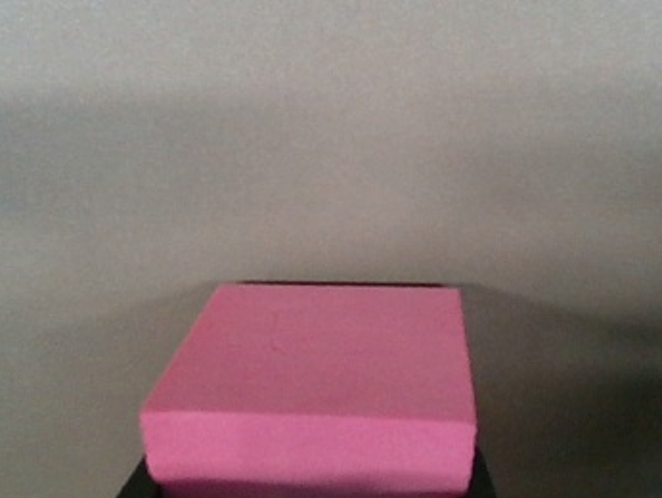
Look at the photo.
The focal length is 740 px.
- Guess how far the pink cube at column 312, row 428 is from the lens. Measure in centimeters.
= 13.0
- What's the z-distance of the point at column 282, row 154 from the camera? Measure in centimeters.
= 17.9
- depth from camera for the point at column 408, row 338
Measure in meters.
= 0.158
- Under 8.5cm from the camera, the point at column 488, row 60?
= no
